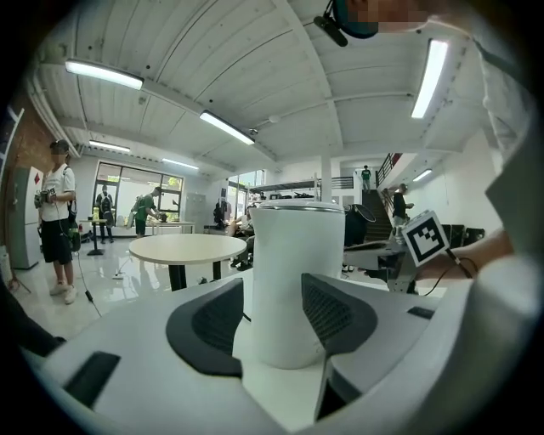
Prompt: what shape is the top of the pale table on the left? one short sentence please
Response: the tabletop is round.

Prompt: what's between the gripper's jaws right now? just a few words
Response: a white cylinder with a silvery top

Prompt: How far do you reckon the spot at (156, 200) is from the round table near (188, 249), in centimeters? Just the number.
Response: 468

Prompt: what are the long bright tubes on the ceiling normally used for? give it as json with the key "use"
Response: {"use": "lighting the room"}

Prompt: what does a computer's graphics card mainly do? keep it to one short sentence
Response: it renders images and video for the display.

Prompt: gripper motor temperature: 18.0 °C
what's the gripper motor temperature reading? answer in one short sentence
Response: the gripper motor is at 18.0 °C.

